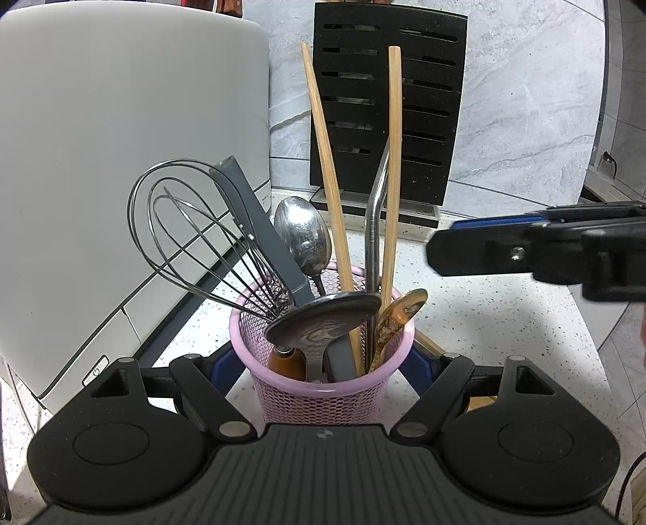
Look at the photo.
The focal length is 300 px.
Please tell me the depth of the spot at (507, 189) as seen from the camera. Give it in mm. It's roughly 331mm from the lens.
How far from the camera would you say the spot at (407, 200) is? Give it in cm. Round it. About 36cm.
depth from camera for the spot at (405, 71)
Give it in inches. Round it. I'd say 10in.
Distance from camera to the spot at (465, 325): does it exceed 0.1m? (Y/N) Y
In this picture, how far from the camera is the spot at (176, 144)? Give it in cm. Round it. It's roughly 22cm from the lens.
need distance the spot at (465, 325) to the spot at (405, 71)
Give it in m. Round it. That's roughly 0.27m.
